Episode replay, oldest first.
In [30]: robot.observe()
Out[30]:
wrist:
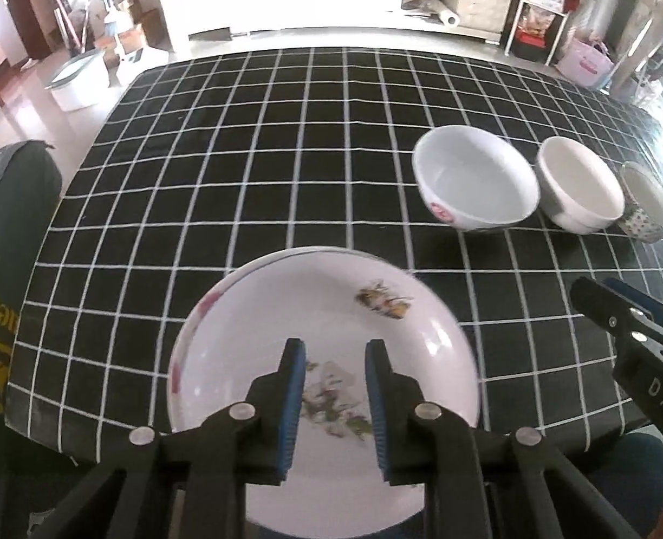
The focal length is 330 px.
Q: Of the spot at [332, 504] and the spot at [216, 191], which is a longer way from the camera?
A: The more distant is the spot at [216, 191].
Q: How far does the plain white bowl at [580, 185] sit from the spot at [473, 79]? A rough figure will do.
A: My estimate is 24 cm.
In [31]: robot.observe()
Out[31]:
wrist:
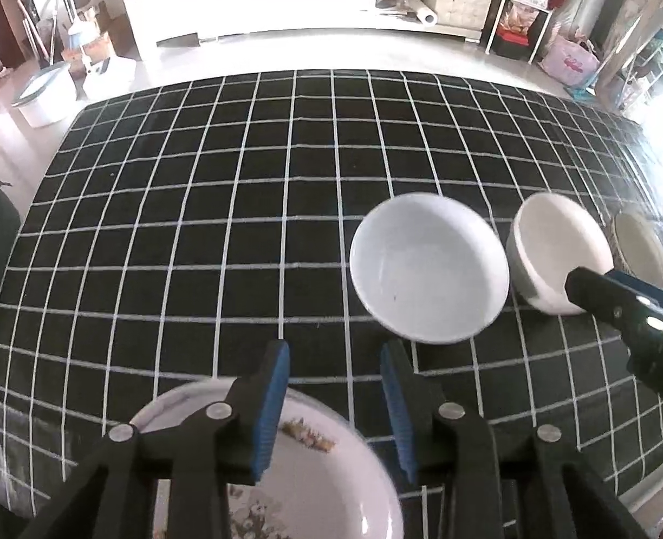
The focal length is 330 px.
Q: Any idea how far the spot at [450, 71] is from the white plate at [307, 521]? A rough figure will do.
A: About 151 cm.
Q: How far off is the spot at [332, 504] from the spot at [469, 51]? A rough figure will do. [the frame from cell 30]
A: 180 cm or so.
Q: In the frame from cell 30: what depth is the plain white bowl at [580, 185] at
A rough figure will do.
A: The camera is 28 cm from the plain white bowl at [580, 185].
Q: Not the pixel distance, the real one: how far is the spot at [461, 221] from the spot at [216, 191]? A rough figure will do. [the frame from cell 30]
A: Just about 22 cm.
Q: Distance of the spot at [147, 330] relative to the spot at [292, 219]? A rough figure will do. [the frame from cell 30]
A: It's about 16 cm.
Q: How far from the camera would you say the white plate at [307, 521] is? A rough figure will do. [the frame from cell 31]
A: 17 cm from the camera.
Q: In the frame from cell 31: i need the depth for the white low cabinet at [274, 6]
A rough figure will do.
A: The camera is 111 cm from the white low cabinet at [274, 6].
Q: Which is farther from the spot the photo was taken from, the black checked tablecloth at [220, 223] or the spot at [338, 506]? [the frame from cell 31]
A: Probably the black checked tablecloth at [220, 223].
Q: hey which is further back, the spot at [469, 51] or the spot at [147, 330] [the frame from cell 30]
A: The spot at [469, 51] is more distant.
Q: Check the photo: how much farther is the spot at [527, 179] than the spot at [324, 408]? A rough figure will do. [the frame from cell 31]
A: I'd say 15 cm.
